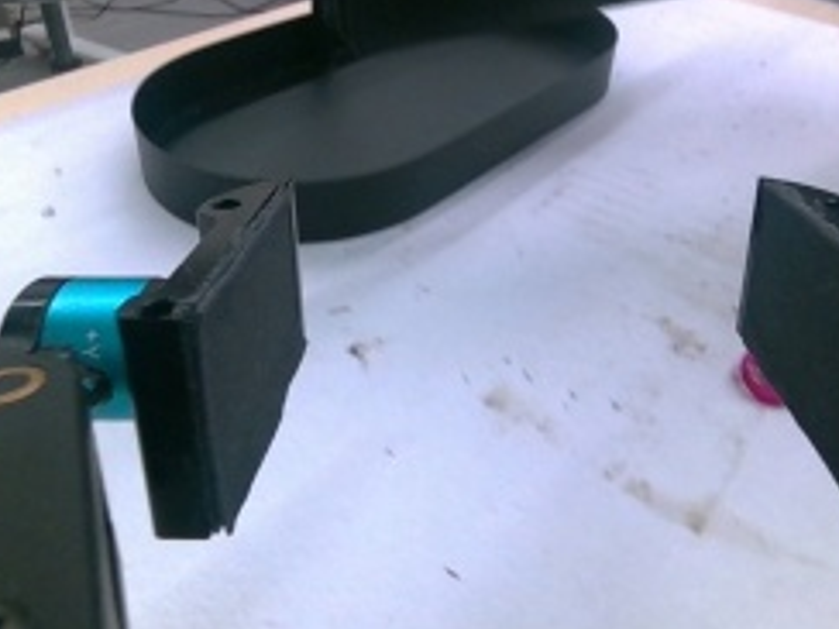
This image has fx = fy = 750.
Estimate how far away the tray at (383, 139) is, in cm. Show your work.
Actual size ≈ 21.3 cm
Opposite edges: (136, 133), (565, 123)
Size in the image = sqrt((565 - 136)^2 + (133 - 123)^2) = 429 px
Distance = focal length * actual size / size in the image = 750 * 21.3 / 429 = 37.2 cm
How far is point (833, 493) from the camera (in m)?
0.221
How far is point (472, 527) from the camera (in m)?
0.204
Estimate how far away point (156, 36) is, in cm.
211.1
